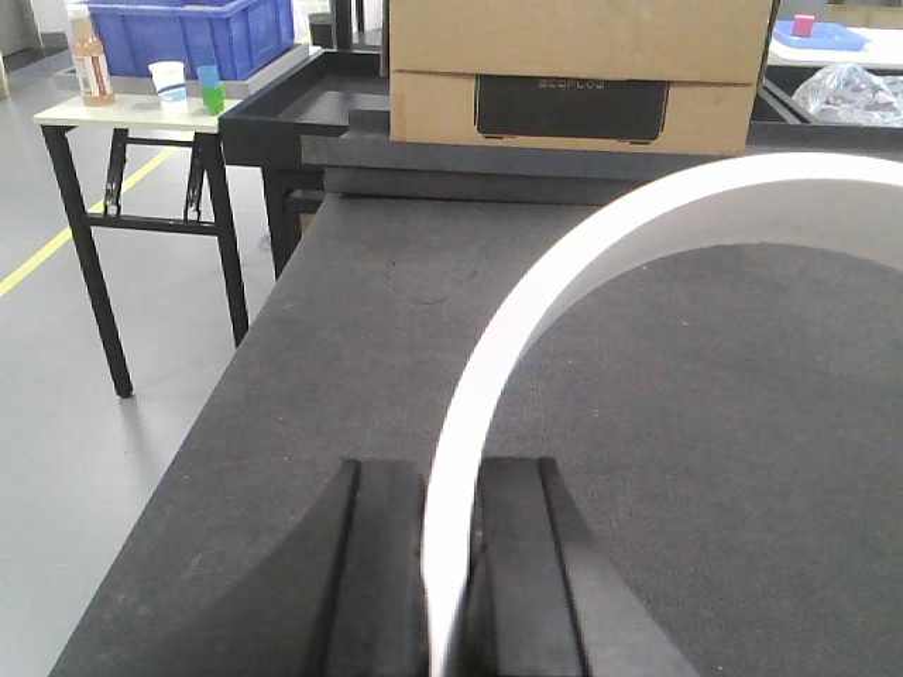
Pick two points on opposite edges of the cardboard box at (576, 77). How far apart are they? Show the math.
Physical size ≈ 49.4 cm
Opposite edges: (390, 77), (761, 77)
Size in pixels = 761 - 390 = 371 px
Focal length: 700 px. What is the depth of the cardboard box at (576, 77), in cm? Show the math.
Depth = focal length · physical size / size in pixels = 700 · 49.4 / 371 = 93.2 cm
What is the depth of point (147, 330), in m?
2.30
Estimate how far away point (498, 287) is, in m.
0.79
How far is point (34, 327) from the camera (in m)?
2.31
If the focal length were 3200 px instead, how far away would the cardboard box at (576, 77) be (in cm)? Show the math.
Depth = focal length · physical size / size in pixels = 3200 · 49.4 / 371 = 426.1 cm
